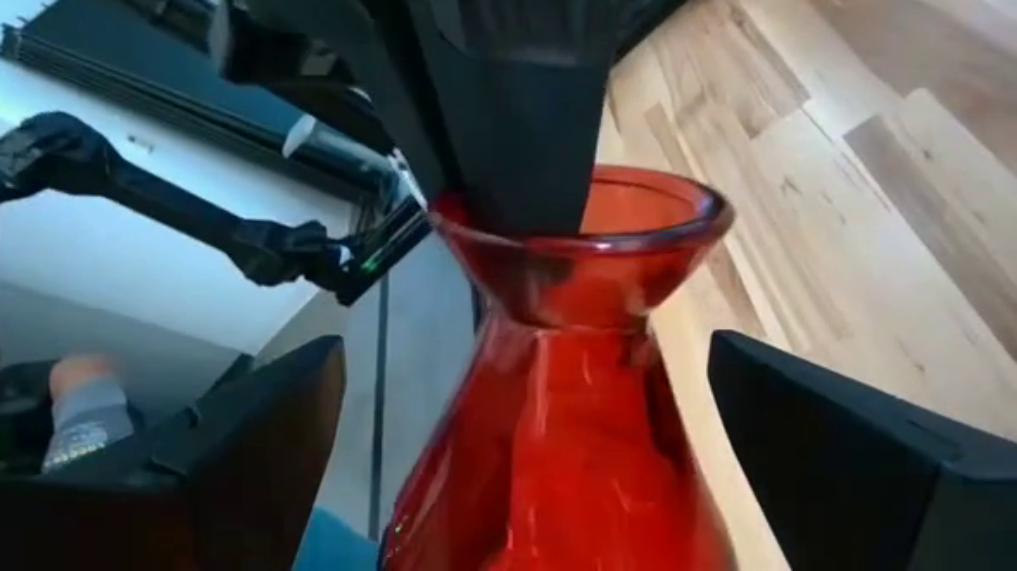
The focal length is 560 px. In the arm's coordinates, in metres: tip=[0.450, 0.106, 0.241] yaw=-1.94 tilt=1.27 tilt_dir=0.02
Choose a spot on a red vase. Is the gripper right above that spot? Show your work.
Red vase: at (555, 485)
Spot straight below the gripper: (967, 562)
Gap right in the image ~ 0.012 m (measured in the arm's xy plane; from this camera angle, the point appears left of the landing spot)
Gap up in the image ~ -0.030 m (measured in the arm's xy plane; from this camera angle, the point appears above the landing spot)
Image right, in the arm's axes = (cos(yaw), sin(yaw)) = (cos(-1.94), sin(-1.94)) = (-0.361, -0.933)
Image up, in the arm's axes = (-sin(yaw), cos(yaw)) = (0.933, -0.361)
Move = gap right * image right + gap up * image up = 0.012 * (-0.361, -0.933) + (-0.030) * (0.933, -0.361) = (-0.032, 0.000) m
Target = tip + move = (0.450, 0.106) + (-0.032, 0.000) = (0.418, 0.106) m
Length of the move = sqrt((-0.032)**2 + 0.000**2) = 0.032 m
Lined up (within 0.02 m)? 0.032 >= 0.02, so no
